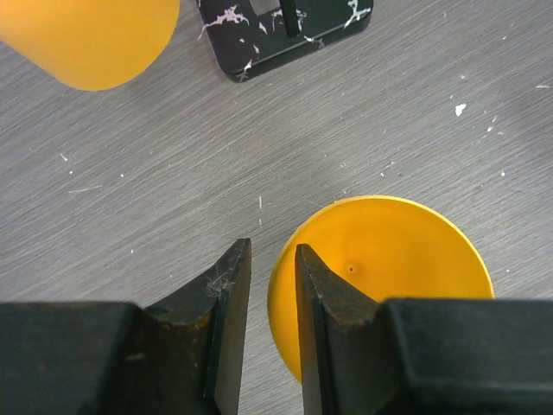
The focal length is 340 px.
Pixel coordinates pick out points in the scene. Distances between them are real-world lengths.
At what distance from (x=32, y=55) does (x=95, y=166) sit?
0.191m

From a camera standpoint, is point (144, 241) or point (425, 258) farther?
point (144, 241)

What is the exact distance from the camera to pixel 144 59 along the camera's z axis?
0.166 metres

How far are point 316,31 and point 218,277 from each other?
0.253 metres

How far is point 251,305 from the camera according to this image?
298 mm

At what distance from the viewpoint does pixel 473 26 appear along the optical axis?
0.279m

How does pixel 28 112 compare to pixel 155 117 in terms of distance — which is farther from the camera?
pixel 28 112

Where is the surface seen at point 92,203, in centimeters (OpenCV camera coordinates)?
(-18.0, -0.5, 32.7)

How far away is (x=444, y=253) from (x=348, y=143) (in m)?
0.152

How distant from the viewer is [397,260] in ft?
0.614

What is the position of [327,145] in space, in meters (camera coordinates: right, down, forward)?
(0.043, -0.055, 0.293)

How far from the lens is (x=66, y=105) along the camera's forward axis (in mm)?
336

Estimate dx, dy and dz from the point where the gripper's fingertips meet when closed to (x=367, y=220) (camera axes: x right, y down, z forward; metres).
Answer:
(0.050, -0.011, 0.029)

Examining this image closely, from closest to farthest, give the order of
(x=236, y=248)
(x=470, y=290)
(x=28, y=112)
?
(x=236, y=248)
(x=470, y=290)
(x=28, y=112)

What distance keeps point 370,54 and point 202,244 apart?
0.733ft

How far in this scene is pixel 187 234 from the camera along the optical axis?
0.310 meters

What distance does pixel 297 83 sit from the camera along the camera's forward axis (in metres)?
0.300

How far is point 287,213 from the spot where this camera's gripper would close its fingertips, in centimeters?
14.8

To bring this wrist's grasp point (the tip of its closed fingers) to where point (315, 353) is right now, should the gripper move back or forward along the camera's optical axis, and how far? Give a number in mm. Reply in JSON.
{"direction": "back", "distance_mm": 75}

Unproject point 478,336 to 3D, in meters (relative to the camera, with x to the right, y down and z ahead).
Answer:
(0.020, 0.012, 0.033)

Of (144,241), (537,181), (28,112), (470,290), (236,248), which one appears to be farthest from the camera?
(28,112)

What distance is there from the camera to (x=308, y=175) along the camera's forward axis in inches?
11.61

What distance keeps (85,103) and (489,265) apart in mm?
397

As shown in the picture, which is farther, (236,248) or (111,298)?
(111,298)

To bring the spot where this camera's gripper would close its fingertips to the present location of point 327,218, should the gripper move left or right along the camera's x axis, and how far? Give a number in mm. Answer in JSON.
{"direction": "right", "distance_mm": 28}

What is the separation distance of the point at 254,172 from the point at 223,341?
23.6 centimetres

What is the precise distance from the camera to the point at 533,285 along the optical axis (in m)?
0.263
